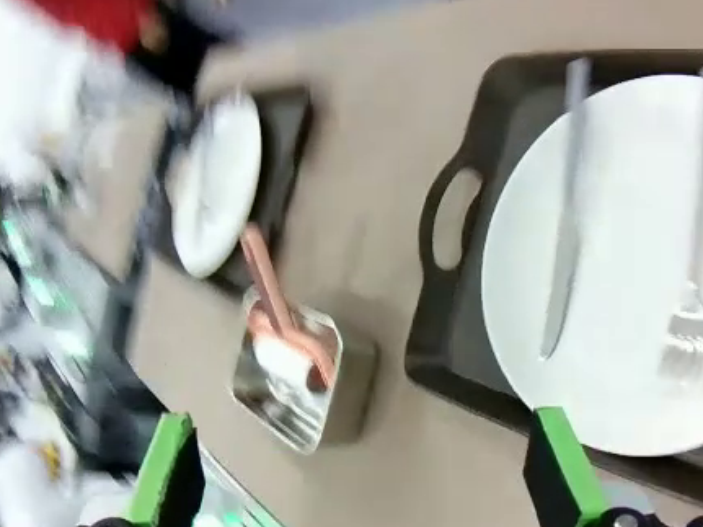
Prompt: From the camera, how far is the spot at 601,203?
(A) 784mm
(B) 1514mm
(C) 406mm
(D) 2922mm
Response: C

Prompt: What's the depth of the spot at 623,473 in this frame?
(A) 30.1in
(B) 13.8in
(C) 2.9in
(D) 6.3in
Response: B

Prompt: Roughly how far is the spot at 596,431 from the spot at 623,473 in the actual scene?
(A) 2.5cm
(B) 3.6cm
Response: B

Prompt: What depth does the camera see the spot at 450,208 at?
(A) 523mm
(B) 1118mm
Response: A

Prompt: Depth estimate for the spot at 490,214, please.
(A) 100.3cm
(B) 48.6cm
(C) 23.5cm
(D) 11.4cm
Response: B

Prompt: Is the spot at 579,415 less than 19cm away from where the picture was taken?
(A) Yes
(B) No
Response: B

